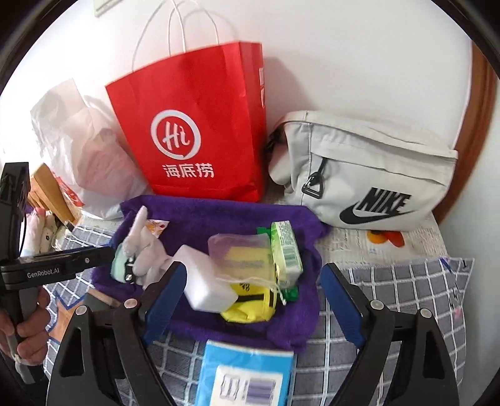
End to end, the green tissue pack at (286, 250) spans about 3.4 inches.
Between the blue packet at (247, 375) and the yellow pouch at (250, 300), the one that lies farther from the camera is the yellow pouch.
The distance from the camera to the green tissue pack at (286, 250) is 8.7 inches.
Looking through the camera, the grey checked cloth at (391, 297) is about 8.5 inches away.
